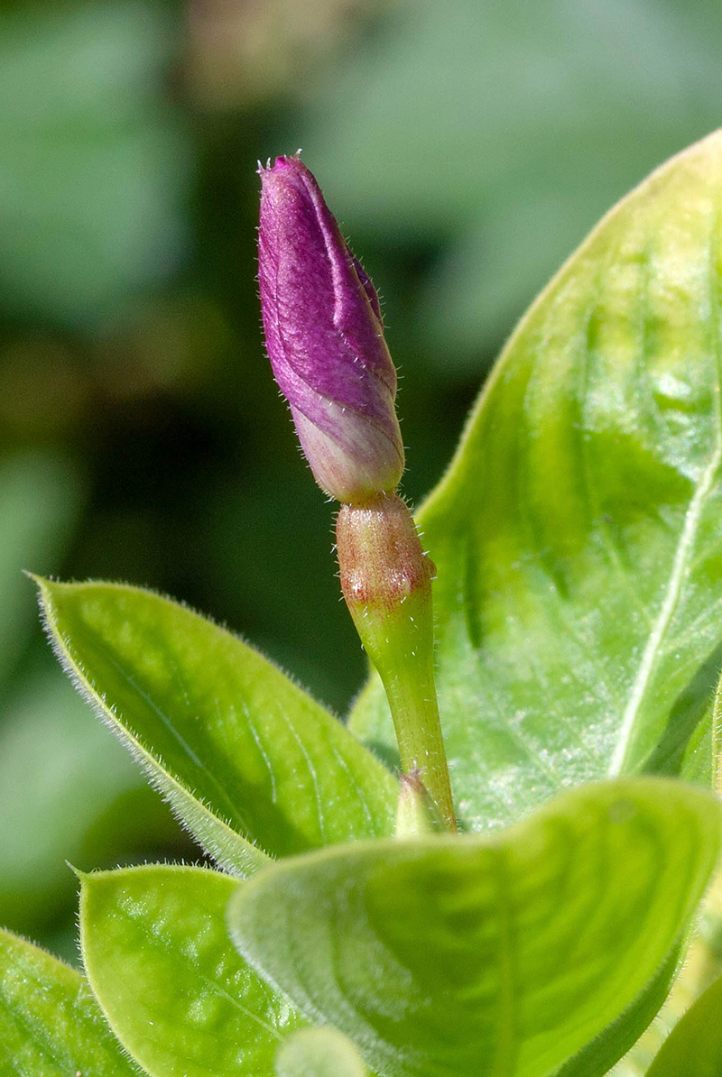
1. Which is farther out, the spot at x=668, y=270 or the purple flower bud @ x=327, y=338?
The spot at x=668, y=270
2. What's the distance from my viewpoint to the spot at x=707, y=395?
12.2 cm
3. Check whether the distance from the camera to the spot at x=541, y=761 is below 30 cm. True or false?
True
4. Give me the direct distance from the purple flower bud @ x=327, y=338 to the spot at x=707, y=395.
3.3 cm
